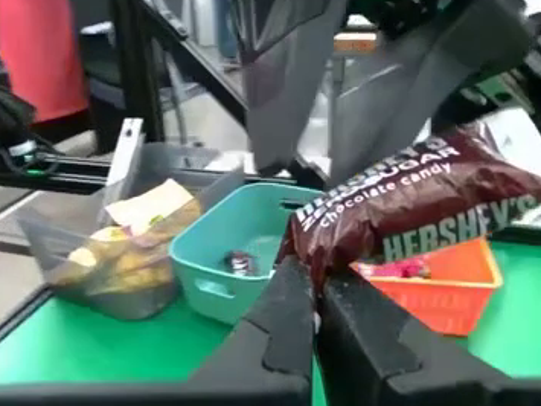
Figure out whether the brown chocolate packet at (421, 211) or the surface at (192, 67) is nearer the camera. brown chocolate packet at (421, 211)
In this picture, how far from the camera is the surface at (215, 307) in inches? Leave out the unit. 15
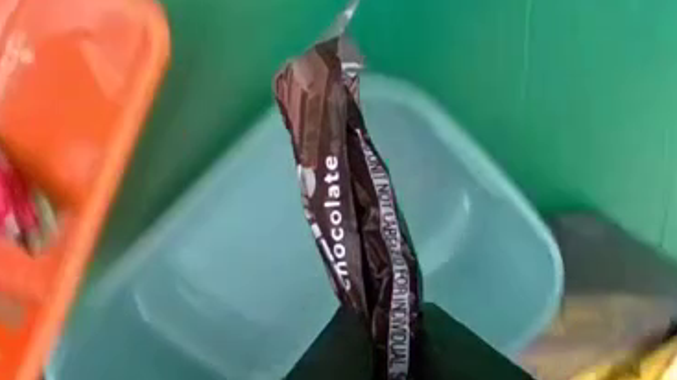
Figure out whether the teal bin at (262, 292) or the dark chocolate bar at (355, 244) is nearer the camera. dark chocolate bar
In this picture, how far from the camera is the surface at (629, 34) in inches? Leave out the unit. 8
